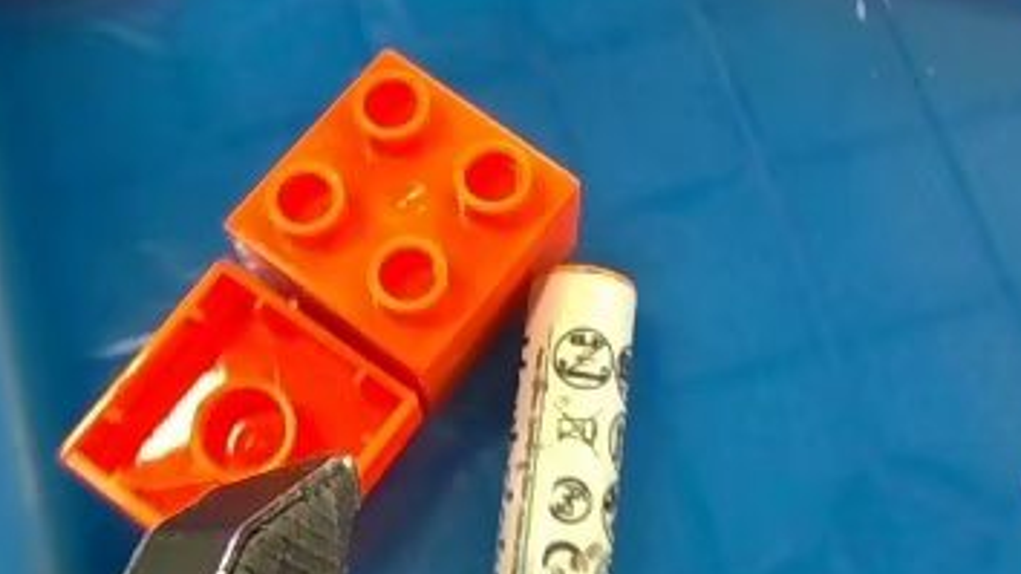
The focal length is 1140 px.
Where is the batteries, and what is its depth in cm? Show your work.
Position in the image: (569, 468)
Opposite edges: (508, 457), (620, 468)
Span in the image = √((620 - 508)² + (468 - 457)²) = 113 px
Physical span ≈ 1.4 cm
Distance from the camera = focal length · physical span / span in the image = 1140 · 1.4 / 113 = 14.1 cm
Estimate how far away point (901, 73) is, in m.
0.164
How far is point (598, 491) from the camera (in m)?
0.136
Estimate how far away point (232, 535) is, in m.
0.078
